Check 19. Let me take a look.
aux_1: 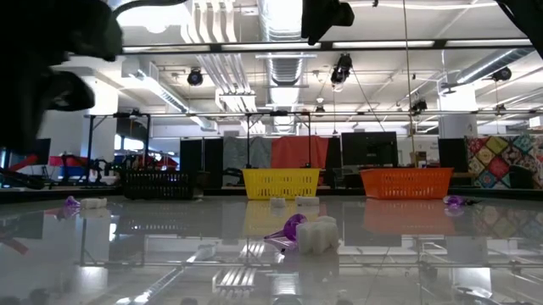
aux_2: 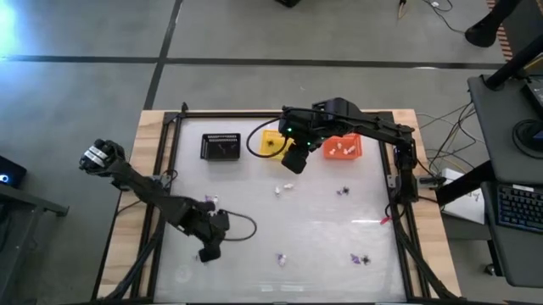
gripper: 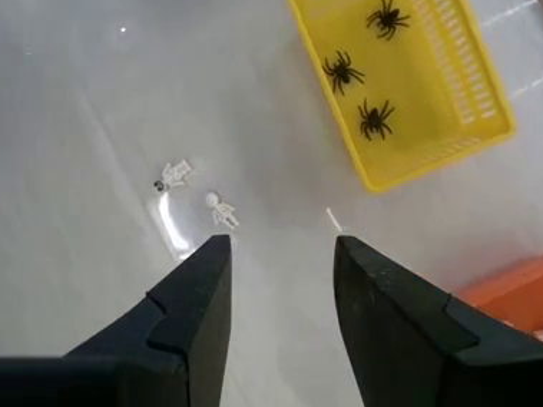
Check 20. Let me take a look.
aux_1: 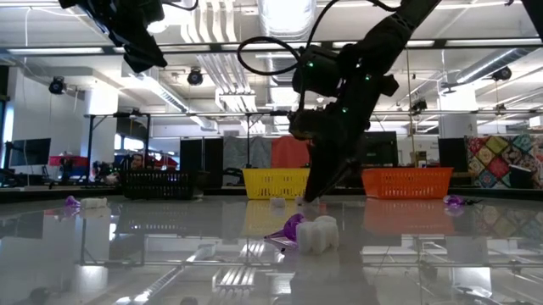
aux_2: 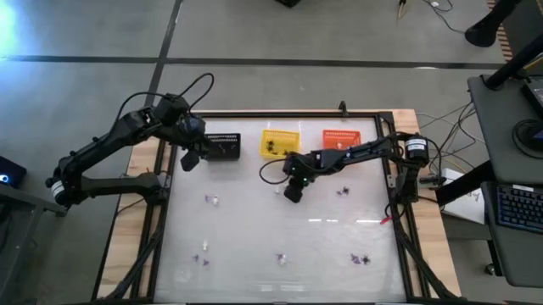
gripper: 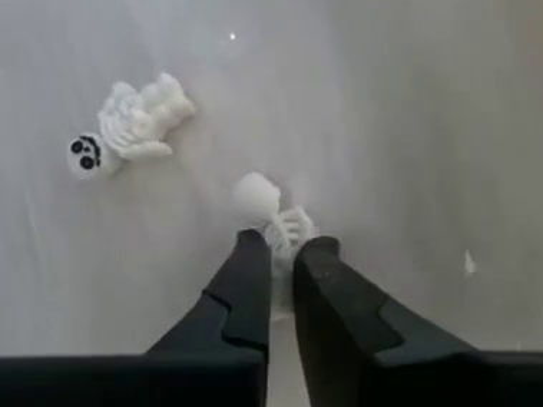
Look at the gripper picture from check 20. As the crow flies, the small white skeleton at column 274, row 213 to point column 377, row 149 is 2.8 centimetres.
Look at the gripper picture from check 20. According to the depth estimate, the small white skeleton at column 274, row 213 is 11.2 centimetres from the camera.
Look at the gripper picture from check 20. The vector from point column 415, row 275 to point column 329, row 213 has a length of 2.4 centimetres.
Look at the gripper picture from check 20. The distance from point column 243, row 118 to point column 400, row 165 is 3.9 centimetres.
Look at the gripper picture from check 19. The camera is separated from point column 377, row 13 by 36.7 centimetres.
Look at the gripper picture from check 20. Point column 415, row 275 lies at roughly 10.9 centimetres from the camera.
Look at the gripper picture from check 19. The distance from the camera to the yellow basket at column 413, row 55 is 37.1 centimetres.
